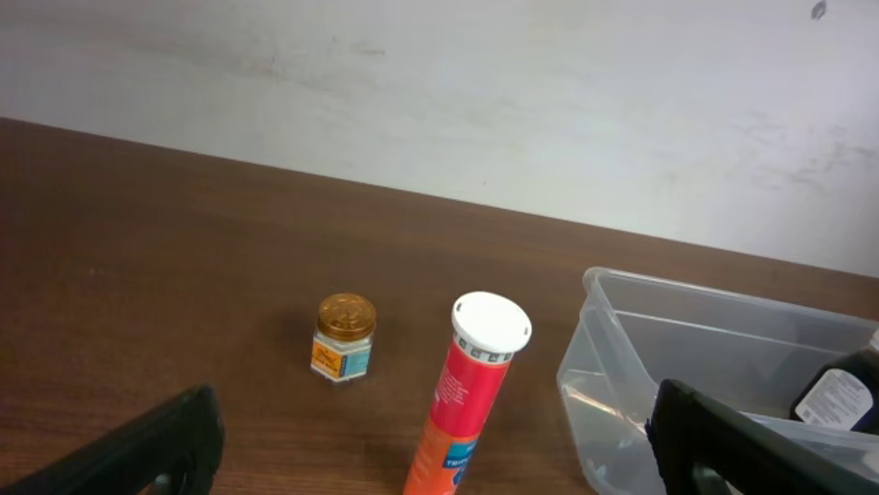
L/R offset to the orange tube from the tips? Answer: Right by 1.2 centimeters.
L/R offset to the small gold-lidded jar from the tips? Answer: Left by 6.5 centimeters.
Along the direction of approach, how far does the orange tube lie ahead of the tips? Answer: 6.7 centimeters.
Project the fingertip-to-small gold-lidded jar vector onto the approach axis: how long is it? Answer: 16.6 centimeters.
